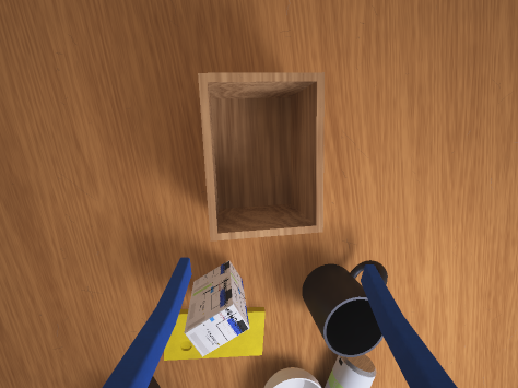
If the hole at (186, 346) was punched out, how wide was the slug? ~15 millimeters
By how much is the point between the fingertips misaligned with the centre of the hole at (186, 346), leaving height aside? ~224 millimeters
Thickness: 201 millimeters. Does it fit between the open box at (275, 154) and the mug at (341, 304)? no
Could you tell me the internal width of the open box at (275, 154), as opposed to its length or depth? ~94 millimeters
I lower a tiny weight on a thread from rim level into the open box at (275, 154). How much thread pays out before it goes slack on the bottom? ~96 millimeters
